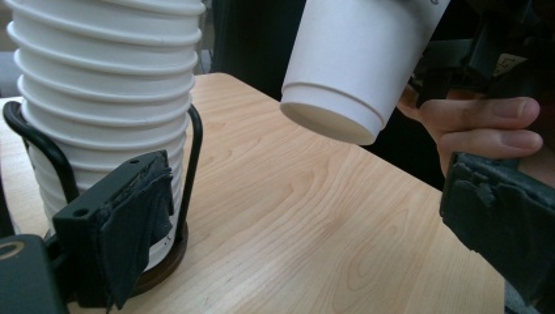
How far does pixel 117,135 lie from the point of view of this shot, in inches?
roughly 5.7 inches
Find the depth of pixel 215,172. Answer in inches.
roughly 13.9 inches
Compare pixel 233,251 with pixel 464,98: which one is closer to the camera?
pixel 464,98
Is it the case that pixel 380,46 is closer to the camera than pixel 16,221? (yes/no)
yes
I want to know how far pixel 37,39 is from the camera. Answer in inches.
roughly 4.7 inches
